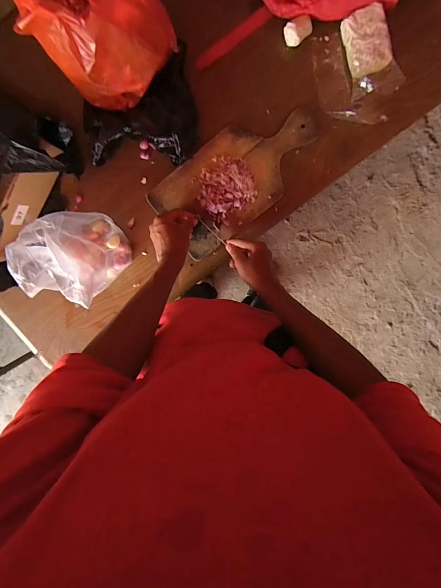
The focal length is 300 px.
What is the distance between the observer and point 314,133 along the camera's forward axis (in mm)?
582

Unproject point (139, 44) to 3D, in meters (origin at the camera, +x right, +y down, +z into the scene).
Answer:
(-0.131, -0.404, 0.493)

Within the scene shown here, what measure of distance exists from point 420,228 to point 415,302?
32.8cm

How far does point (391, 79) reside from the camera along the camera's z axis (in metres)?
0.544

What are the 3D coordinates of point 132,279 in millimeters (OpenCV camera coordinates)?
(-187, -29, 647)

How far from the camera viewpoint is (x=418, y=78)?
22.47 inches

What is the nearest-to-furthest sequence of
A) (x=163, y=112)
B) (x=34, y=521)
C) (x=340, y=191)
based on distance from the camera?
(x=34, y=521)
(x=163, y=112)
(x=340, y=191)

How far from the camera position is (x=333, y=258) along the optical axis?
1.337m

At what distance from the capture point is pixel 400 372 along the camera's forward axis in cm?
140.6

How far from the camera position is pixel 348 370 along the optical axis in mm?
352

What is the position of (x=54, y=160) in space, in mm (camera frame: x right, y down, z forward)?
(-280, -225, 518)

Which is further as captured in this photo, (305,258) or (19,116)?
(305,258)

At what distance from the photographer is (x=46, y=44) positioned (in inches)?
18.15

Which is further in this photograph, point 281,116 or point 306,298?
point 306,298

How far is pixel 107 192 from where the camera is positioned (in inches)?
24.33

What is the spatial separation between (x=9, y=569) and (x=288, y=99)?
69.8 cm

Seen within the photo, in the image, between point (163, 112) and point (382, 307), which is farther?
point (382, 307)

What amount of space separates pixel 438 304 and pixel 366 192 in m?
0.608

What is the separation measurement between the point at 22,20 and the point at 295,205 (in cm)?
50.0

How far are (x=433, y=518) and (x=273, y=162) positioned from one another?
1.849ft

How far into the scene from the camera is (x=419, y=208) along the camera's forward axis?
4.243 feet

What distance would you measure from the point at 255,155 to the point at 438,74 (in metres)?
0.374

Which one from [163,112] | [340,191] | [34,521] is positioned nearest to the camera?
[34,521]
